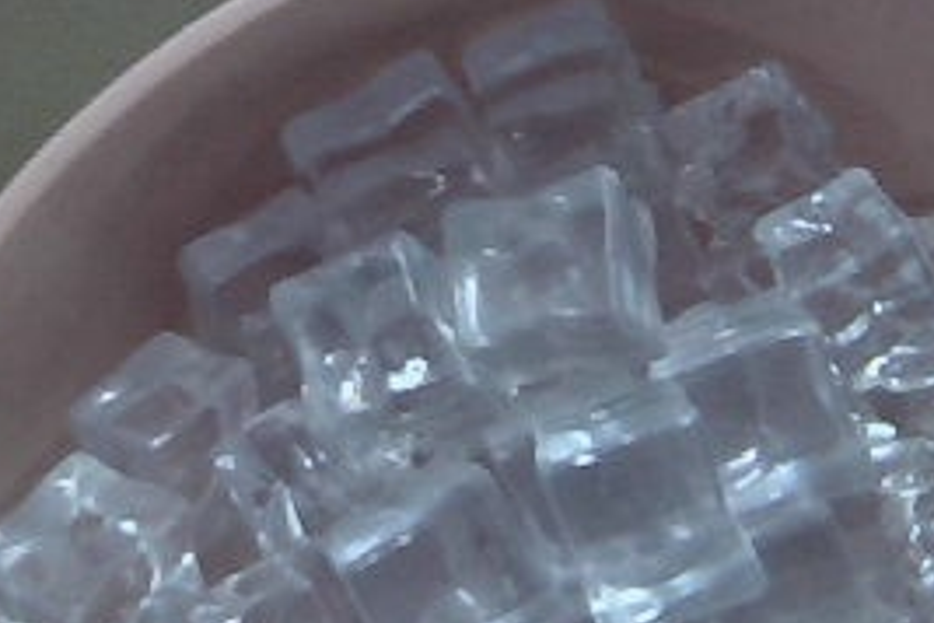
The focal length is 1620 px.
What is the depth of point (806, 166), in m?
0.23
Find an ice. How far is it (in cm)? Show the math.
Location: (390, 152)
Edges: (317, 201), (469, 115)
Apparent size = √((469 − 317)² + (201 − 115)²) = 175 px
Actual size ≈ 2.4 cm
Depth = focal length × actual size / apparent size = 1620 × 2.4 / 175 = 22.2 cm
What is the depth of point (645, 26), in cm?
22.1
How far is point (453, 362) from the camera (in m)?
0.21
